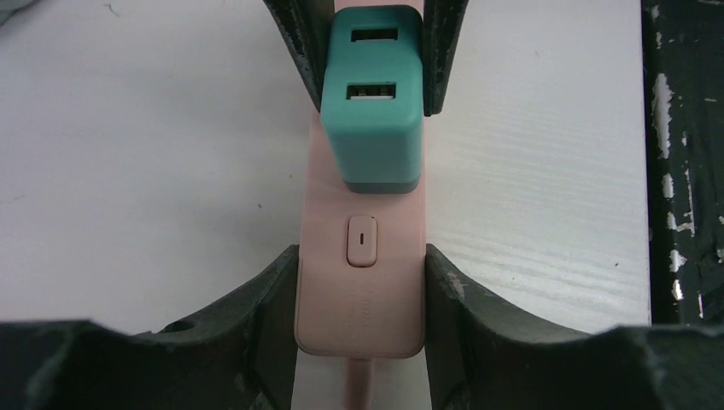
Q: Suppose this photo were printed on window glass so it reads correctly from indoors. Seen from outdoors, is the strip located at column 362, row 325 to the left or right of the black rail located at column 684, row 170?
A: right
Q: After a horizontal mirror of the image, is the strip located at column 362, row 325 found to the right or left of the black rail located at column 684, row 170?
A: right
Q: A graduated filter darkens the photo progressively toward its bottom edge. Which of the plug located at column 372, row 110 or the strip located at column 362, row 325 gets darkened more?
A: the strip
Q: Rebuilding this photo as paper cutout layers, should the plug located at column 372, row 110 be placed in front of the black rail located at column 684, row 170?
A: yes
Q: With one ping from a sonar on the camera, would it pick up the echo off the plug located at column 372, row 110 after the one off the black rail located at column 684, row 170?
A: no
